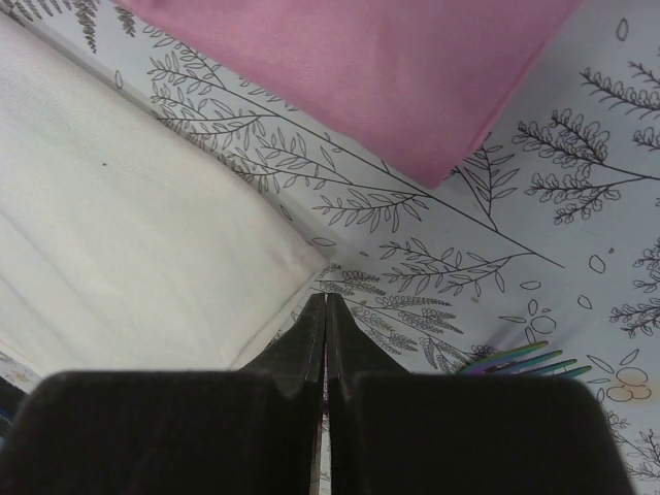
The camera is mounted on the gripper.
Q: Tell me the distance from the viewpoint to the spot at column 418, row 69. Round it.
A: 4 inches
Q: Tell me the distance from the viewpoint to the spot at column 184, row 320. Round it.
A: 8 inches
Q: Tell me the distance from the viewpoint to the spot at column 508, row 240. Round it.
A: 5 inches
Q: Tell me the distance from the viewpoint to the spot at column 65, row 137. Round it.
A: 7 inches
